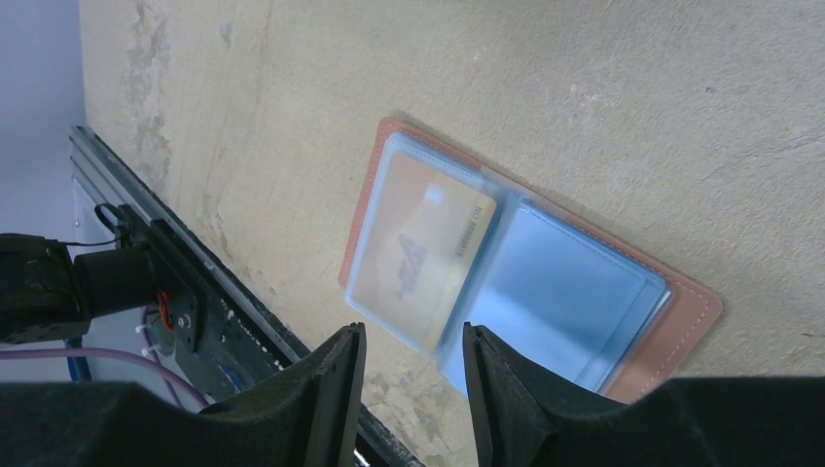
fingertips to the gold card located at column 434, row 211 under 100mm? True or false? True.
